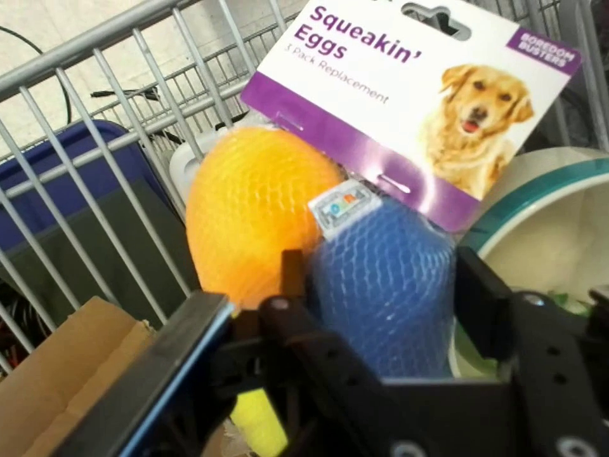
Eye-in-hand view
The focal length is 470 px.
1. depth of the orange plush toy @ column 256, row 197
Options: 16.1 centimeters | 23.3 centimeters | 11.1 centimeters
16.1 centimeters
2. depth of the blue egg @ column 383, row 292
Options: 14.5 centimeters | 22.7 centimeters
14.5 centimeters
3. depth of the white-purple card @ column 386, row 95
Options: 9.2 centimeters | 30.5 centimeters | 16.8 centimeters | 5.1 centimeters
16.8 centimeters
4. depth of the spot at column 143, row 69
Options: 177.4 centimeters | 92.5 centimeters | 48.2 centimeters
92.5 centimeters
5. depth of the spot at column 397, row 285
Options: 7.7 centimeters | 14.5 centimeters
14.5 centimeters
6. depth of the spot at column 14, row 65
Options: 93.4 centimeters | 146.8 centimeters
93.4 centimeters
